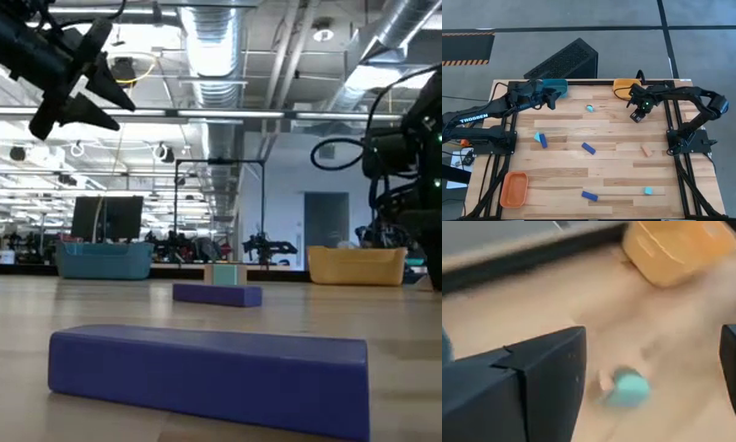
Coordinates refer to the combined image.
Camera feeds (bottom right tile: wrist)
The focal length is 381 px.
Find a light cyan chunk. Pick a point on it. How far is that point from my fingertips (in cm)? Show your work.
Where the fingertips would meet: at (653, 343), depth ≈ 11.0 cm
Light cyan chunk: at (626, 387), depth ≈ 33.9 cm
Forward = object depth − fingertip depth = 33.9 − 11.0 = 22.9 cm
Right of the fingertips ≈ -0.2 cm
Down from the fingertips ≈ 7.9 cm
Total distance = √(forward² + right² + down²) = √(22.9² + (-0.2)² + 7.9²) = 24.2 cm
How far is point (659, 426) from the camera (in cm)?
36.2
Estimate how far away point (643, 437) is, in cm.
34.7
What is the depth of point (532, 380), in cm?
6.9
